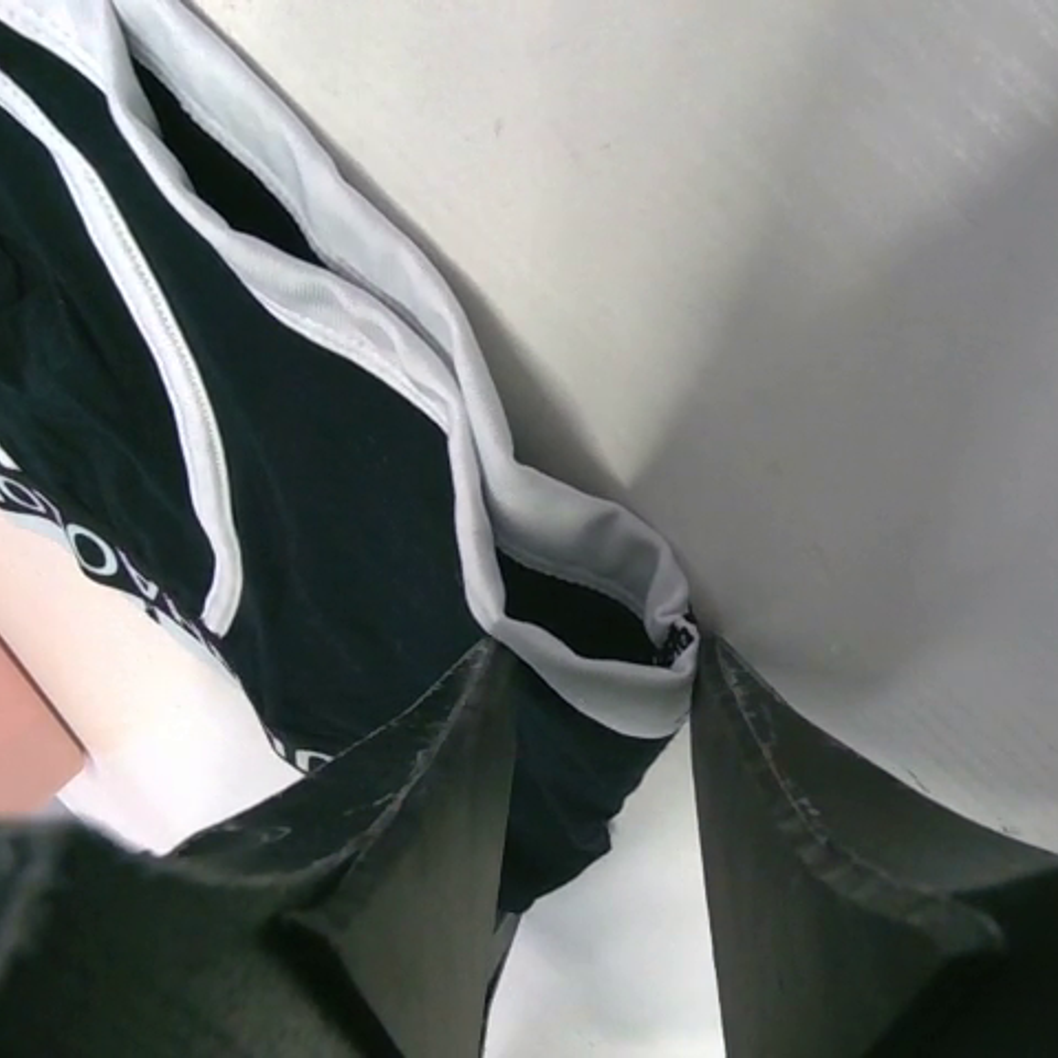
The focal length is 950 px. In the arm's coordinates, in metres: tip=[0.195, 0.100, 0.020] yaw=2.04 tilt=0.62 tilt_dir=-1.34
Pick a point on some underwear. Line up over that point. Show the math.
Underwear: pixel (76, 353)
Spot straight below the gripper: (592, 638)
Gap right in the picture ≈ -0.130 m
Gap up in the picture ≈ 0.007 m
Picture right, in the arm's axes = (cos(yaw), sin(yaw)) = (cos(2.04), sin(2.04)) = (-0.452, 0.892)
Picture up, in the arm's axes = (-sin(yaw), cos(yaw)) = (-0.892, -0.452)
Move = gap right × picture right + gap up × picture up = -0.130 × (-0.452, 0.892) + 0.007 × (-0.892, -0.452) = (0.053, -0.119) m
Goal = tip + move = (0.195, 0.100) + (0.053, -0.119) = (0.248, -0.019) m
Distance to move = √(0.053² + (-0.119)²) = 0.130 m
Lined up before the move (within 0.02 m)? 0.130 ≥ 0.02, so no
